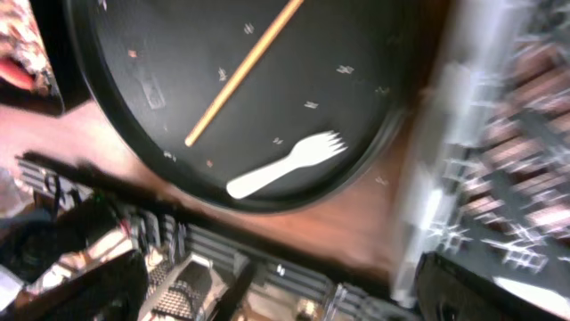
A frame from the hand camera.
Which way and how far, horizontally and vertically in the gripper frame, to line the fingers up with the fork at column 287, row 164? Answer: Aligning the claw with the fork at column 287, row 164 in the tool frame takes 0.004 m to the right and 0.066 m down.
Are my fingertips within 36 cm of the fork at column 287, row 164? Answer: yes
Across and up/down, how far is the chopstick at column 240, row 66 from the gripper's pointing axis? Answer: Move the gripper 0.043 m to the left and 0.036 m up.
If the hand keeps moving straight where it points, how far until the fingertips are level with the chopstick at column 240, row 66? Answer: 0.231 m more.
